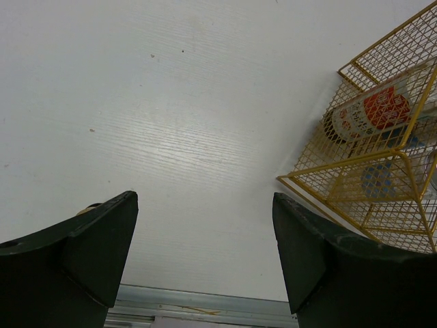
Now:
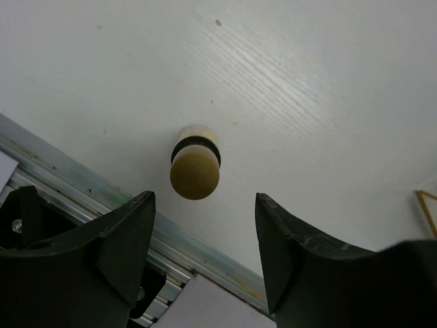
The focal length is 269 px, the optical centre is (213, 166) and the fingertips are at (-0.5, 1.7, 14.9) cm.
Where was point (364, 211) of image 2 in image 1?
[253, 206]
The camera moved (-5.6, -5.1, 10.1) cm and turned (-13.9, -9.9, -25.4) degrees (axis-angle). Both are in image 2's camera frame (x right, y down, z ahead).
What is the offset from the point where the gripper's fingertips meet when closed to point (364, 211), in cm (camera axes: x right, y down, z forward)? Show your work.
In image 1: (253, 206)
Lens distortion: small
With the camera's turn undone = (253, 206) rotated by (13.9, 9.9, 25.4) degrees = (293, 167)
Parallax in x = 293 - 364 = -71 px
Pixels from centre = 293 - 213 = 80 px
Depth = (focal length * move right - pixels from centre * move ahead) / parallax = (269 * (-5.6) - 80 * 10.1) / (-71) = (-1506.4 - 808) / (-71) = -2314.4 / (-71) = 32.6 cm
Right of the camera ≈ 18.6 cm
Down from the camera ≈ 5.5 cm
Offset = (right, down, depth) - fingertips = (18.6, 5.5, 32.6) - (-0.5, 1.7, 14.9) = (19.1, 3.8, 17.7) cm
If I closed now, would that point be between the fingertips? no
